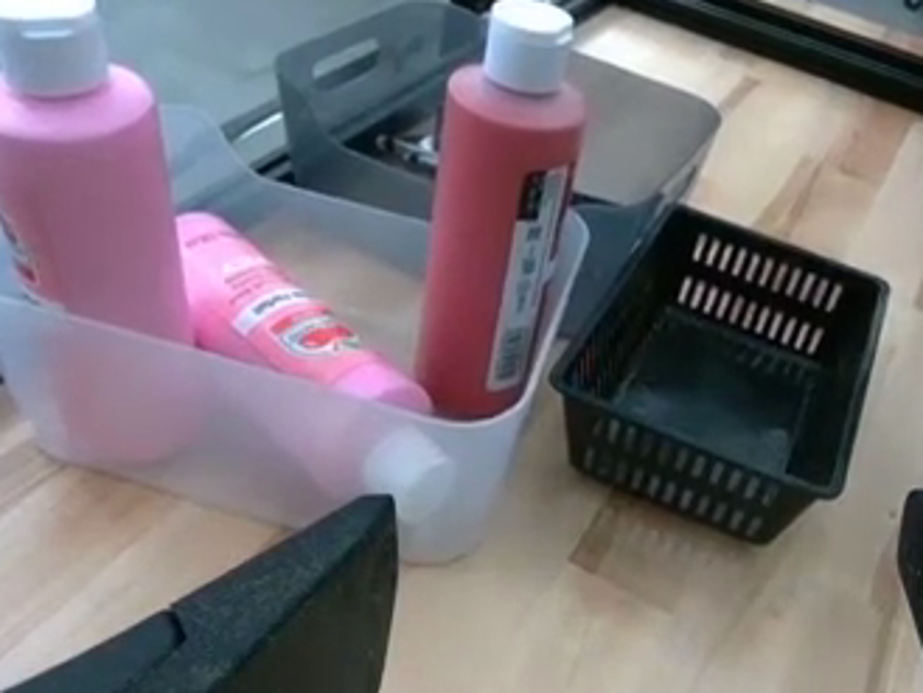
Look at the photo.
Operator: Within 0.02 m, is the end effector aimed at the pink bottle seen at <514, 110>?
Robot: No.
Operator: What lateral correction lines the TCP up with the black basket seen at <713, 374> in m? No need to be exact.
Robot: Right: 0.06 m.
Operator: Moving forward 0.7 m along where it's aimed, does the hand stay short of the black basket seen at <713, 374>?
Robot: No.
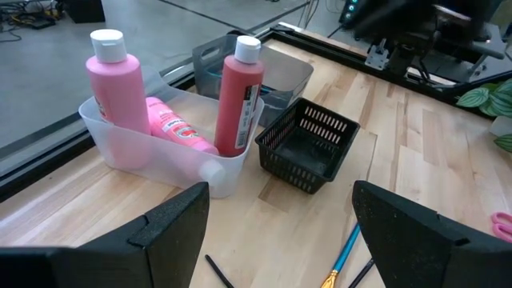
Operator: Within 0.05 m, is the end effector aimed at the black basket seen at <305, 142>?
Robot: No.
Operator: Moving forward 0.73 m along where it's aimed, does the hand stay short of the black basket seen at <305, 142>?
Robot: No.
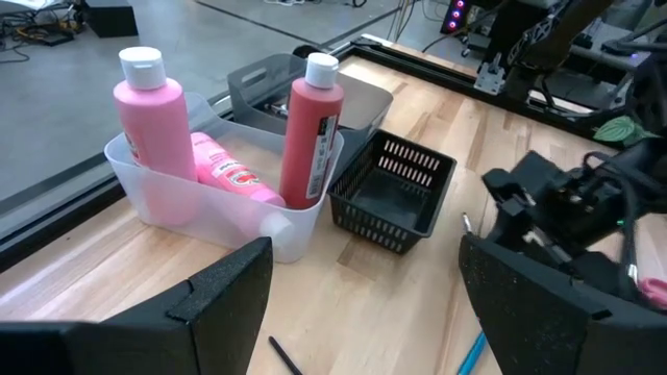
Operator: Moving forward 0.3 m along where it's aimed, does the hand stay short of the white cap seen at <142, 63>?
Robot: No.
